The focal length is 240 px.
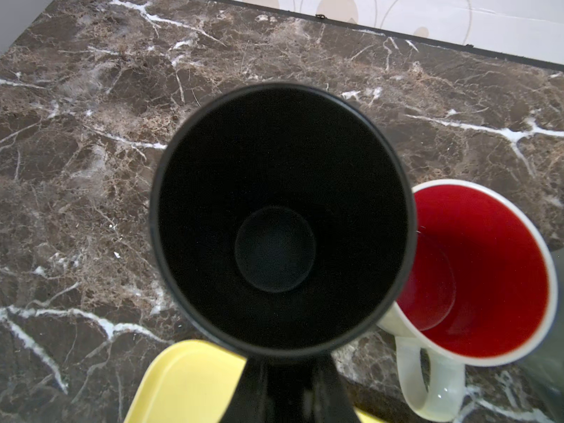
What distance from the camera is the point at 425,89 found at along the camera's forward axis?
9.72 inches

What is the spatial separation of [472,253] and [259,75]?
0.261 metres

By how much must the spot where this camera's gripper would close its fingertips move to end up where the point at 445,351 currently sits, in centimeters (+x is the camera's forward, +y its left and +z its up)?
(0.9, -7.1, -0.9)

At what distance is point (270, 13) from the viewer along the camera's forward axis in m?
0.304

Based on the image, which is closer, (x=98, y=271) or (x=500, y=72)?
(x=98, y=271)

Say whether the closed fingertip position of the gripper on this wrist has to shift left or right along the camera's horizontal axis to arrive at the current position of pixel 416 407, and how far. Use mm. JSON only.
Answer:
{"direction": "right", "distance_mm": 71}

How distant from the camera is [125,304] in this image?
203 mm

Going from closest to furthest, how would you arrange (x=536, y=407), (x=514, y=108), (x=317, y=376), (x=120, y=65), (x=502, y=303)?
(x=317, y=376) → (x=502, y=303) → (x=536, y=407) → (x=514, y=108) → (x=120, y=65)

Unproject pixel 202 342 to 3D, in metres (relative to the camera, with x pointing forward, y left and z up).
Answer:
(0.177, 0.058, -0.090)

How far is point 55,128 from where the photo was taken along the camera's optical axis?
271 millimetres

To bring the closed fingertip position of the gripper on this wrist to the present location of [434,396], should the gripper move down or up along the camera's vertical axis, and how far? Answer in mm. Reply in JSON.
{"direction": "down", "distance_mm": 35}

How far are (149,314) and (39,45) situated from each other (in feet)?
1.219

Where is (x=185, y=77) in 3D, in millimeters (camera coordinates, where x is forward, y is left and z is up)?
(280, 112, 148)

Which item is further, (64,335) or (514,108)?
(514,108)

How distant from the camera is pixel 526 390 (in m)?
0.160

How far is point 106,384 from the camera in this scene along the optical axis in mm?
185

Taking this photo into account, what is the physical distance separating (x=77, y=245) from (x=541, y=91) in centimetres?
48.1

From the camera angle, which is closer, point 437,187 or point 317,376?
point 317,376

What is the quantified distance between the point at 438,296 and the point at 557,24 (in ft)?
1.041

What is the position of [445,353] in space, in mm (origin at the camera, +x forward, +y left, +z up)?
(103, -73, -59)

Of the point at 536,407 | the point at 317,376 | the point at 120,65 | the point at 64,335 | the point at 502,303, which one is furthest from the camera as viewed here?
the point at 120,65

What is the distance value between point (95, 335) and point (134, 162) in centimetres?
14.9

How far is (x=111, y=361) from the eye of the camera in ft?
0.622

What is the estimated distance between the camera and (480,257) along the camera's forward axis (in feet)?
0.489

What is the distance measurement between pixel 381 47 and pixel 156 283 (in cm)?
33.2

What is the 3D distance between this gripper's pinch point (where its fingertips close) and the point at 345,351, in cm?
10.7

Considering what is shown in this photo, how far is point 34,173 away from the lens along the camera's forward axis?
0.254 m
